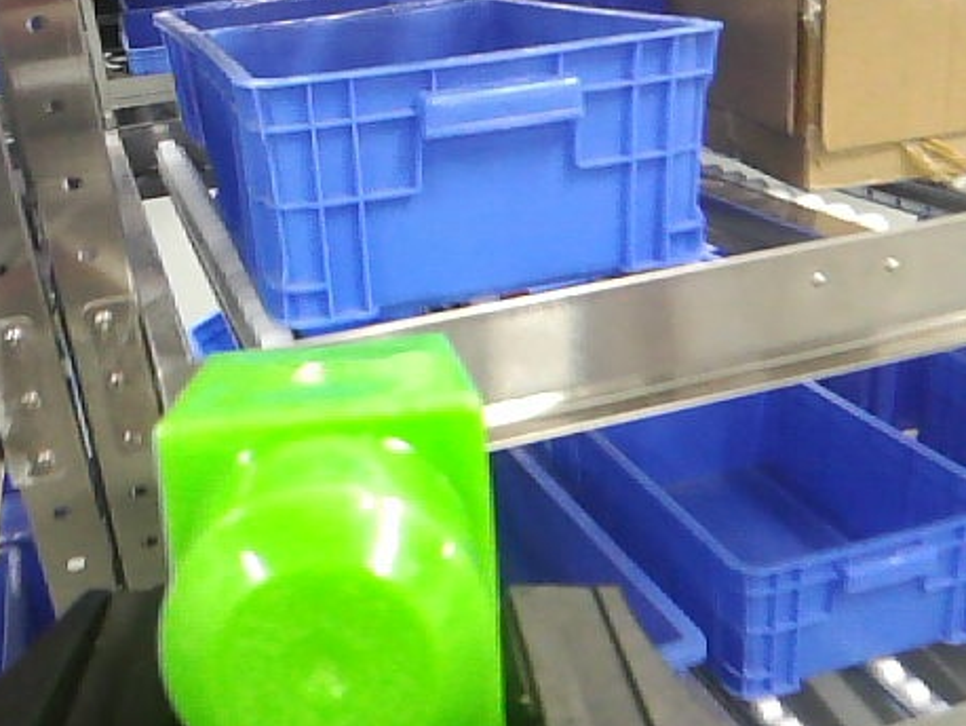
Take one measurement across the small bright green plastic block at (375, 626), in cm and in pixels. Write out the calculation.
True size ≈ 3.0 cm
Endpoints: (158, 637), (498, 620)
Size in the image = √((498 - 158)² + (637 - 620)²) = 340 px
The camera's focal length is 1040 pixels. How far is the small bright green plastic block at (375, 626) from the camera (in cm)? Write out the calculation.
Distance = focal length × true size / size in the image = 1040 × 3.0 / 340 = 9.2 cm
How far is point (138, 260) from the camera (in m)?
0.72
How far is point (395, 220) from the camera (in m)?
0.66
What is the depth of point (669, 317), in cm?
66.7
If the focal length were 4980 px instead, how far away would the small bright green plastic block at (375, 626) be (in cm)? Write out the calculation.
Distance = focal length × true size / size in the image = 4980 × 3.0 / 340 = 43.9 cm
